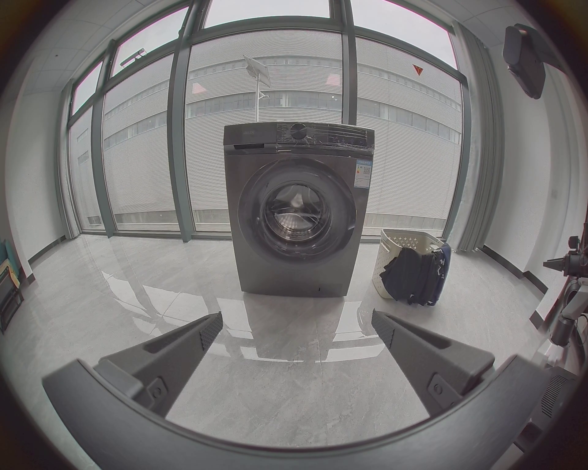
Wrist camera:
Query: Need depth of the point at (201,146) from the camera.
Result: 1.181 meters
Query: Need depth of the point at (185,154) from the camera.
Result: 1.200 meters
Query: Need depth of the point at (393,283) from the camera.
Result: 0.699 meters
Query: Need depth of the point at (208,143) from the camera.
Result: 1.172 meters
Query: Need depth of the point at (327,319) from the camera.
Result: 0.708 meters
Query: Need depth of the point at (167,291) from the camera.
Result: 0.792 meters
